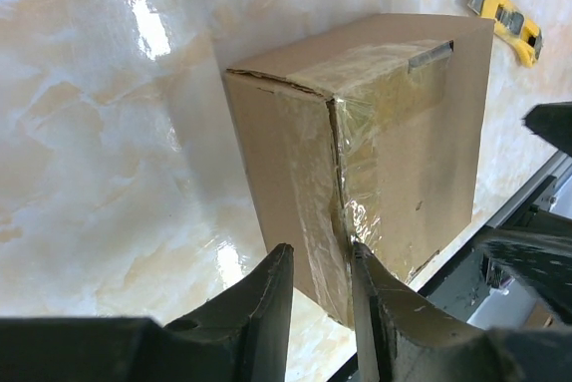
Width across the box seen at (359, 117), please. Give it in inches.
4.5 in
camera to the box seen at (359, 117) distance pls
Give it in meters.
0.126 m
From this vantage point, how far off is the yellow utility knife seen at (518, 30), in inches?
11.8 in
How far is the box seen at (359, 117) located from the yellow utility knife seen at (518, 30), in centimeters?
24.8 cm
